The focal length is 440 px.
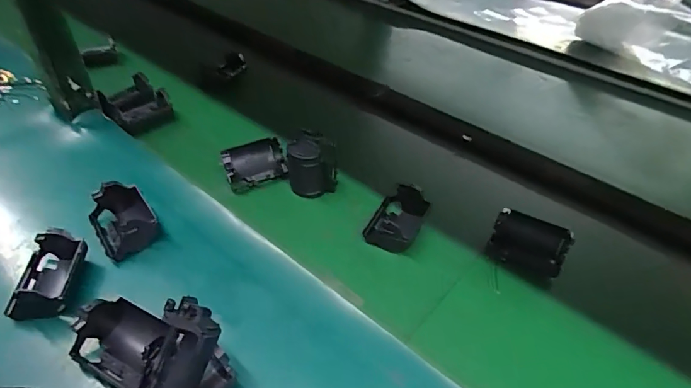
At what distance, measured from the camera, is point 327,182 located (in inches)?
19.97

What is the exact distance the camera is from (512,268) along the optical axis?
44.6 cm

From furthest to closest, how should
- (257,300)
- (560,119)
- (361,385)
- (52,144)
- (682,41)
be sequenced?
(682,41)
(560,119)
(52,144)
(257,300)
(361,385)

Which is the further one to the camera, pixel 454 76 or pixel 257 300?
pixel 454 76

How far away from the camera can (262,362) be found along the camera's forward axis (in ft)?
1.149

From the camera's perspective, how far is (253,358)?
354mm

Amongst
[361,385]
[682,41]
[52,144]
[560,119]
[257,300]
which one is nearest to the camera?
[361,385]

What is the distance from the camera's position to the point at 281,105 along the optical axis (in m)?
0.704

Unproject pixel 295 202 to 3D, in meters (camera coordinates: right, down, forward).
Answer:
(-0.066, 0.011, 0.567)

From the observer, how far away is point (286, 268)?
407 mm

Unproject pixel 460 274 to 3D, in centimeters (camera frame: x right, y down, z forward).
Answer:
(11.4, 7.9, 43.3)

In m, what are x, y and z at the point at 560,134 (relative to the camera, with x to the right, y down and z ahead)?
(0.355, -0.098, 0.728)

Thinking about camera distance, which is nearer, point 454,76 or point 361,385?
point 361,385

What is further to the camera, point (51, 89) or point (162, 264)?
point (51, 89)

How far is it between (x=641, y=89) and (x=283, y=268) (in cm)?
69.7

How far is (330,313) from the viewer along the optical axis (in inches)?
14.79

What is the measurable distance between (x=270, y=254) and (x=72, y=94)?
35.7cm

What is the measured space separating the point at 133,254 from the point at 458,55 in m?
0.614

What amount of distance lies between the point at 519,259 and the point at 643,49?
648 millimetres

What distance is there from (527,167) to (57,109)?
619 mm

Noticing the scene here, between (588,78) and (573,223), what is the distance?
1.283 ft

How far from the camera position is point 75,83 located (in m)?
0.547

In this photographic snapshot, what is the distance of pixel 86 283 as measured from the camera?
406 millimetres
